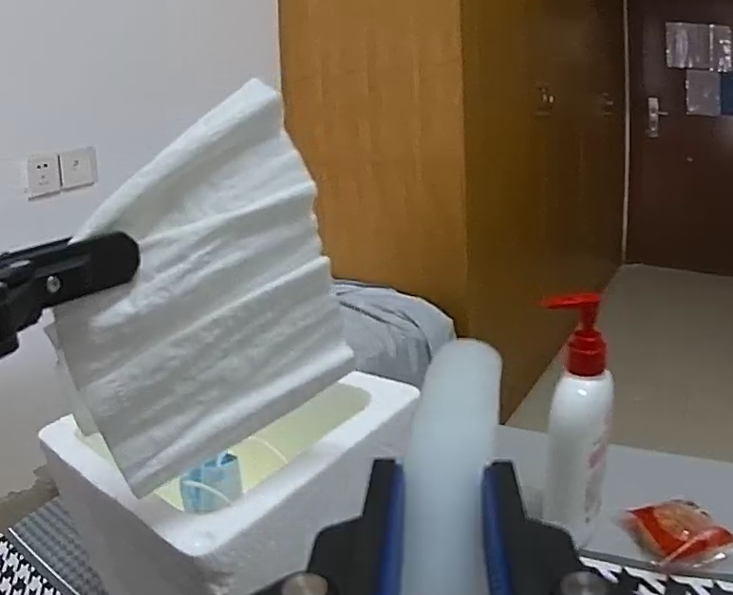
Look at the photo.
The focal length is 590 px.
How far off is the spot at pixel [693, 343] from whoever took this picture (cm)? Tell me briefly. The spot at pixel [693, 343] is at a depth of 238.8 centimeters.
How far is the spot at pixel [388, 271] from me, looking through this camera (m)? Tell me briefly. The distance from the camera to the spot at pixel [388, 271] is 1.665 meters.
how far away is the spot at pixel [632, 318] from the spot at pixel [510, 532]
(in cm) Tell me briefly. The distance from the spot at pixel [510, 532] to the spot at pixel [632, 318] is 297.3 centimeters.
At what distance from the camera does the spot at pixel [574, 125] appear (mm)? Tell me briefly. The spot at pixel [574, 125] has a depth from the camera of 2311 millimeters.
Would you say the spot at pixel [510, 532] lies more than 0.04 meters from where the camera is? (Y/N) Y
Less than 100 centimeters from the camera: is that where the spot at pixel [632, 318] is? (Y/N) N
